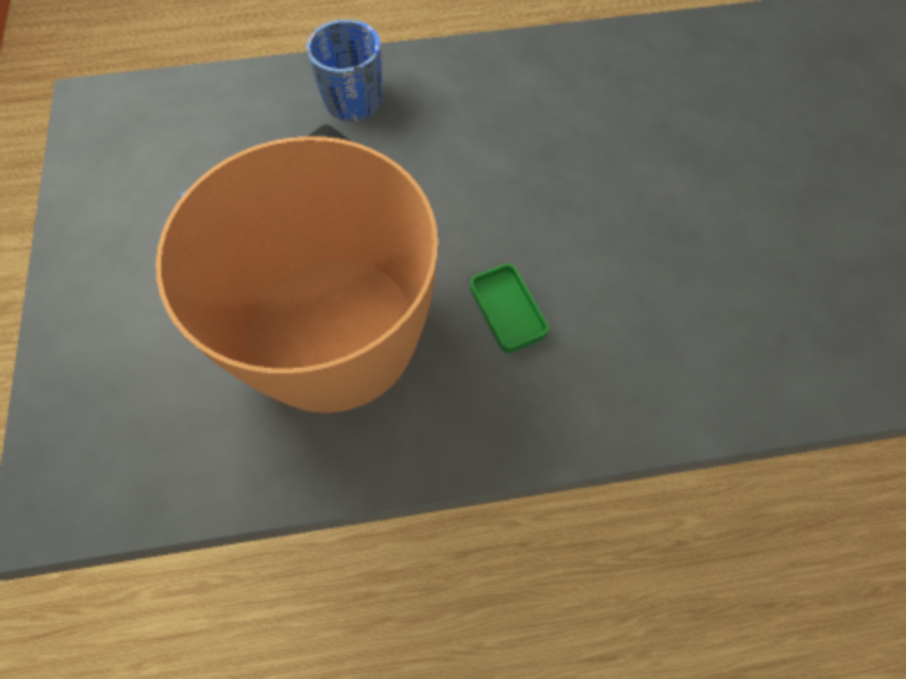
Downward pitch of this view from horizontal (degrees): 65
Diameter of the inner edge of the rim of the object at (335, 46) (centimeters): 6.7
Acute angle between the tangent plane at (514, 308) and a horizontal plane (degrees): 0
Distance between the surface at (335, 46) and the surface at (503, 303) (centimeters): 33.7
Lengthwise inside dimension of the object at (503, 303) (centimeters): 7.7
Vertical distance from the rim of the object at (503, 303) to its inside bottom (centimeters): 1.0
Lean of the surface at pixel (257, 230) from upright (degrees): 10
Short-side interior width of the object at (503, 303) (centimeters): 4.2
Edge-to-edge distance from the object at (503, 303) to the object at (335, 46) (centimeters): 23.3
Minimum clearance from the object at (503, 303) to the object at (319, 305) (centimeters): 5.4
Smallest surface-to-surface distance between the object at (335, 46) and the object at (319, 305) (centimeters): 15.7
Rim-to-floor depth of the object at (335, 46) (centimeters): 6.9
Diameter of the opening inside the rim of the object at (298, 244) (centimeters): 19.3
